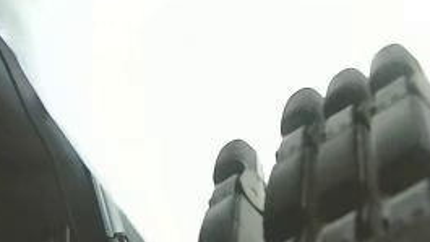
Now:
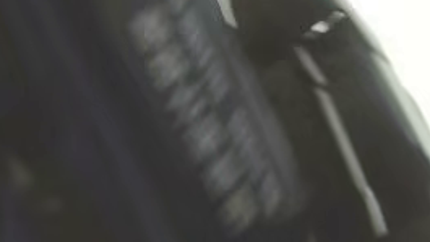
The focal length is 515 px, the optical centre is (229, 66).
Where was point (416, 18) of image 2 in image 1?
[176, 74]
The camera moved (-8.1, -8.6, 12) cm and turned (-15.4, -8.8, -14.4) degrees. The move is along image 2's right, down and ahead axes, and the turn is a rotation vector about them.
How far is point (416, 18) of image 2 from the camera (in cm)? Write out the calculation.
Match in image 1: (176, 74)
Lens distortion: small
With the camera's turn undone = (176, 74) rotated by (15.4, 8.8, 14.4) degrees = (272, -70)
Parallax in x = 272 - 416 = -144 px
Pixels from centre = 272 - 229 = 43 px
Depth = (focal length * move right - pixels from centre * move ahead) / parallax = (515 * (-8.1) - 43 * 12) / (-144) = (-4171.5 - 516) / (-144) = -4687.5 / (-144) = 32.6 cm
